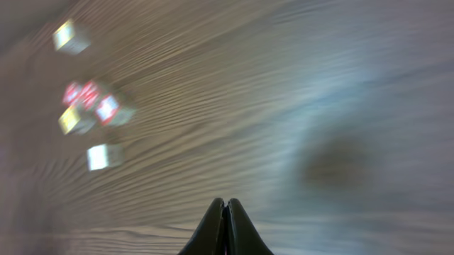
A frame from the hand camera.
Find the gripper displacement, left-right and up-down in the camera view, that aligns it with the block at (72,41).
left: 250 millimetres; up: 44 millimetres

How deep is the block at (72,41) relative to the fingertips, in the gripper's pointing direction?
320 millimetres

